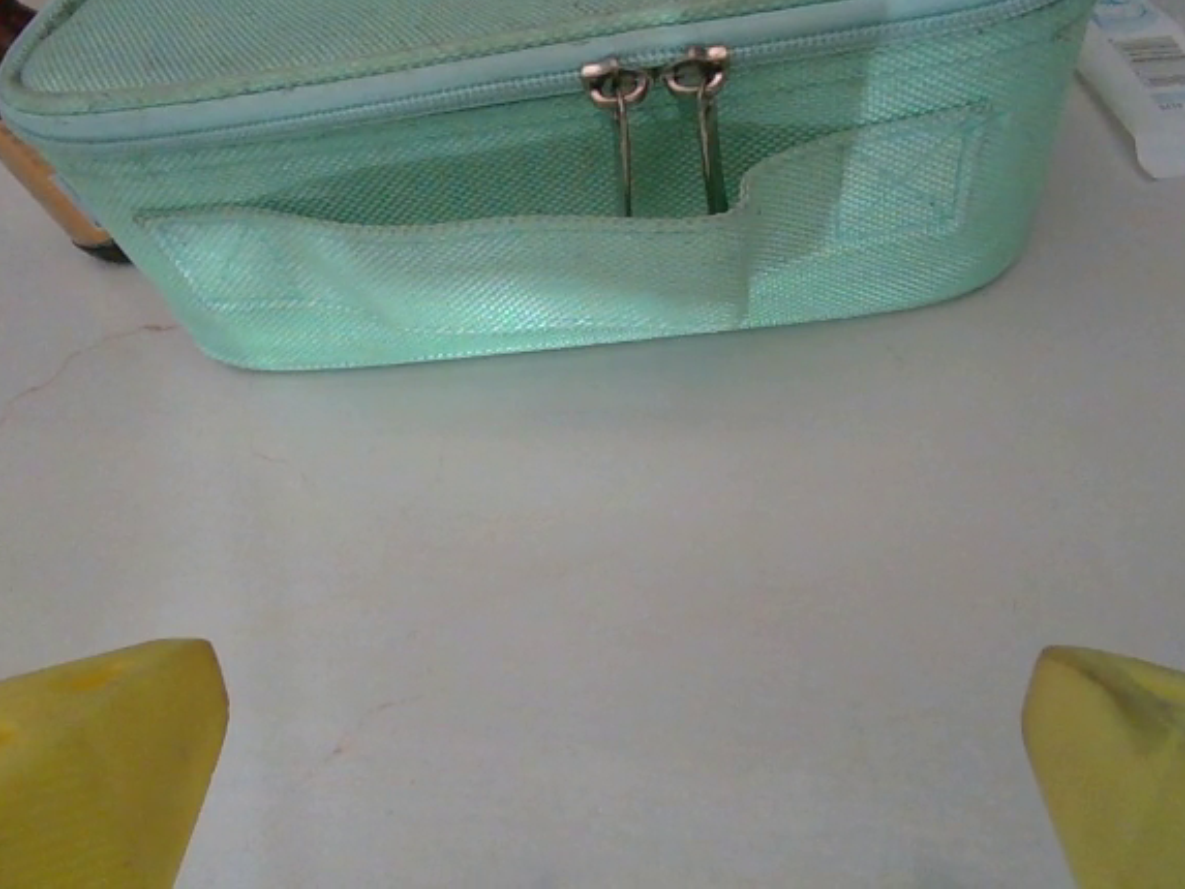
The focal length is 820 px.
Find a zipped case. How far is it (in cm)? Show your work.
Pixel: (580, 166)
Opposite edges: (19, 134), (1053, 134)
Span in the image = 1053 - 19 = 1034 px
Actual span ≈ 22.3 cm
Depth = focal length * actual span / span in the image = 820 * 22.3 / 1034 = 17.7 cm
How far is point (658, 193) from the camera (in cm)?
16.6
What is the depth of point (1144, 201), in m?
0.220
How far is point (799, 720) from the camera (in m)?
0.153
